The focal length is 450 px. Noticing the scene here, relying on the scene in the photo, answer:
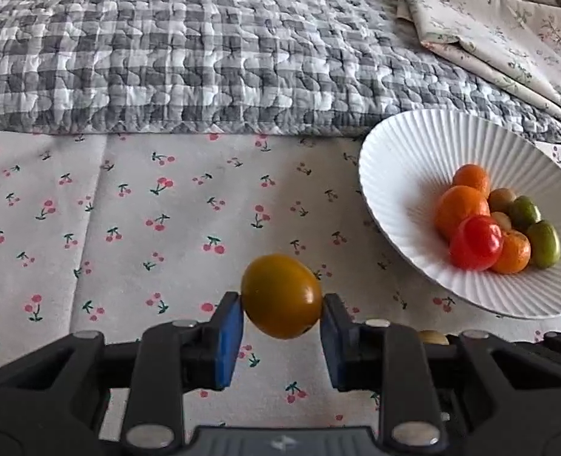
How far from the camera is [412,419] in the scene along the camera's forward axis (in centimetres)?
6.7

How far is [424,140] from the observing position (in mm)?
368

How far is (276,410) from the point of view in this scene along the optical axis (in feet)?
0.76

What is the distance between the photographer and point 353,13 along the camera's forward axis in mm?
453

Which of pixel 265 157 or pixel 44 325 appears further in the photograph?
pixel 265 157

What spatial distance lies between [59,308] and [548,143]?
46.3 cm

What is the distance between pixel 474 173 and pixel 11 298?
1.132ft

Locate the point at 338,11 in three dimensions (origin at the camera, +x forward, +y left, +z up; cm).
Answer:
(44.6, -6.3, 23.4)

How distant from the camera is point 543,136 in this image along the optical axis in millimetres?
413

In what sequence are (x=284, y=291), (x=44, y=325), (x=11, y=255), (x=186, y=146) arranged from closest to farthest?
1. (x=284, y=291)
2. (x=44, y=325)
3. (x=11, y=255)
4. (x=186, y=146)

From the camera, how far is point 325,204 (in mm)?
335

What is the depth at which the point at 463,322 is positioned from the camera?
0.942 ft

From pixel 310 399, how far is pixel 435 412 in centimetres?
18.2

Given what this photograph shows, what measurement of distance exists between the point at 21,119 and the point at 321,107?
0.841ft

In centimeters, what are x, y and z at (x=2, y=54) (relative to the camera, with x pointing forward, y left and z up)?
(31.3, 24.0, 14.5)

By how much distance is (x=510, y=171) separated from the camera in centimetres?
36.7

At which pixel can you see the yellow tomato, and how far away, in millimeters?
(282, 296), 142 millimeters

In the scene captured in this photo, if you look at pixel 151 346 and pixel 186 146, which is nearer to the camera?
pixel 151 346
